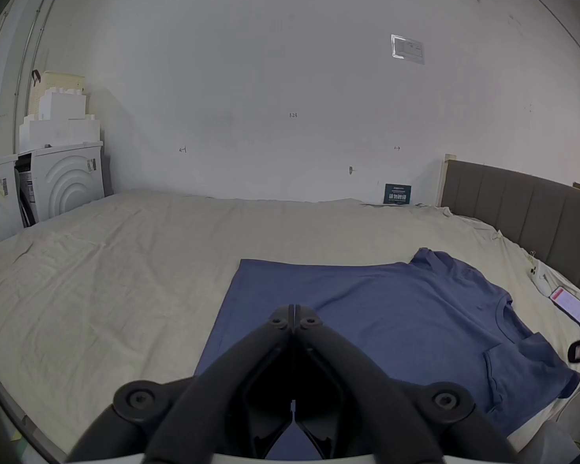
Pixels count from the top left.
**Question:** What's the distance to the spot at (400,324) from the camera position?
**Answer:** 35.5 cm

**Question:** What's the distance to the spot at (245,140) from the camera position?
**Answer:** 113.3 cm

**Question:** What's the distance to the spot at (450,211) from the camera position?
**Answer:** 92.1 cm

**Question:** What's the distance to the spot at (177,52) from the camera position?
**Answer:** 92.0 cm

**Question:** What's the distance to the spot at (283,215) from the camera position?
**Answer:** 89.4 cm

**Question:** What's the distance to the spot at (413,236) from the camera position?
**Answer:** 71.5 cm

